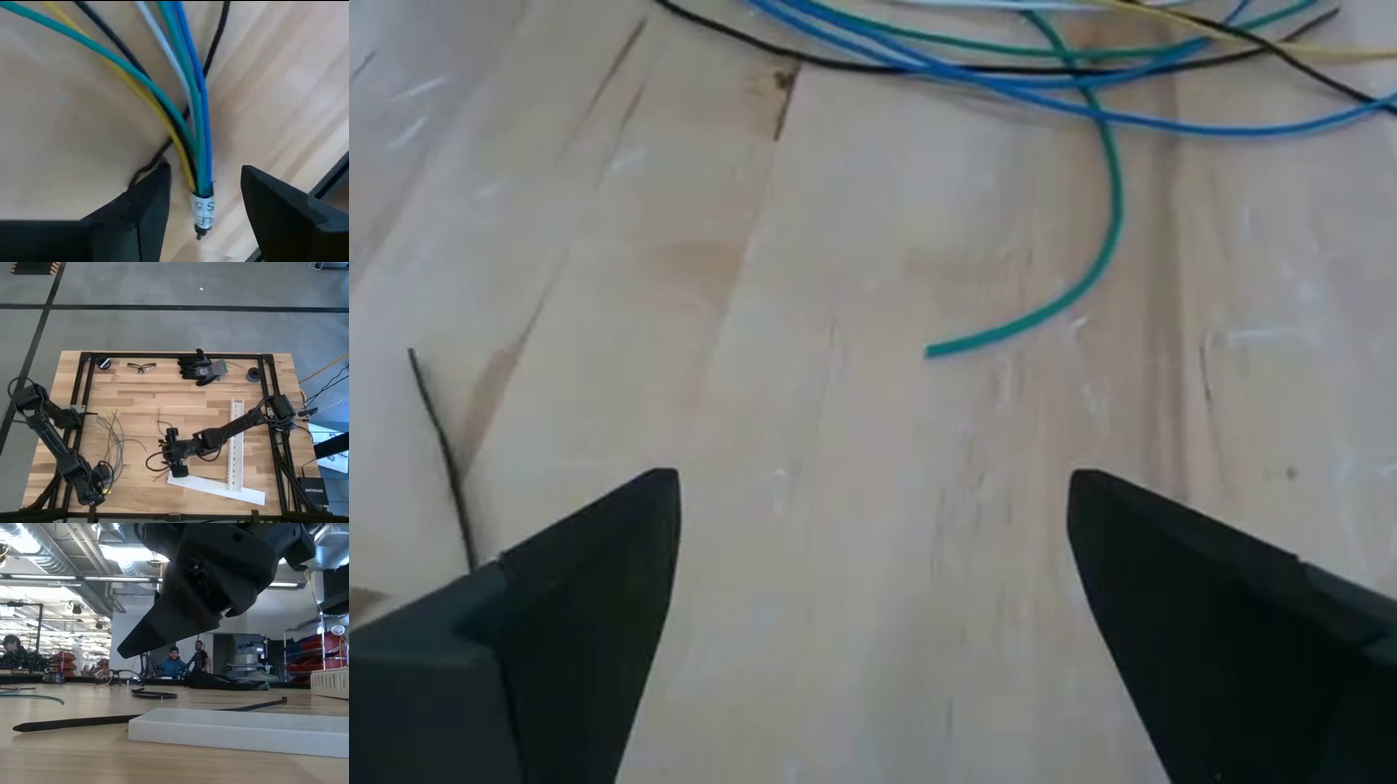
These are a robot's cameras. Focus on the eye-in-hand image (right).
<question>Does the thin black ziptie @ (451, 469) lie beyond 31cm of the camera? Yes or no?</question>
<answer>No</answer>
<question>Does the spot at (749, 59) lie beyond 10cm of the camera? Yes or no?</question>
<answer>Yes</answer>
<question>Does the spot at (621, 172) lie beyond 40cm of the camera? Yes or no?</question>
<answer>No</answer>
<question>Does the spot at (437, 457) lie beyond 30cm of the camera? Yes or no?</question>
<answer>No</answer>
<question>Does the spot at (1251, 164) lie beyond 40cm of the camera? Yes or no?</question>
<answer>No</answer>
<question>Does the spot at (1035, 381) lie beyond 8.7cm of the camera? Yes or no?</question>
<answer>Yes</answer>
